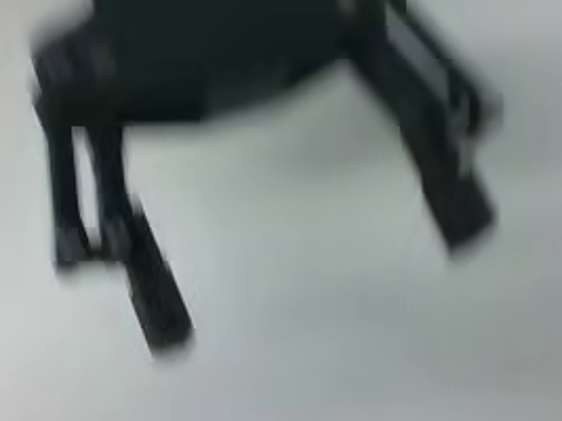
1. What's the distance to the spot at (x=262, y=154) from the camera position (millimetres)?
Estimated at 463 mm.
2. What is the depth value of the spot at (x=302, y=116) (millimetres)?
Maybe 472 mm.
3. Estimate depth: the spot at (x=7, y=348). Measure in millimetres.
It's roughly 424 mm from the lens.
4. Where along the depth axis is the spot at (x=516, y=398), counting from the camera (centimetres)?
Around 38.0 cm.
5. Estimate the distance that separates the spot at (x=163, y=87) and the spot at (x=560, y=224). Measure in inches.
approx 7.3 in
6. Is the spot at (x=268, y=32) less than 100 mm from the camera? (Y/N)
N
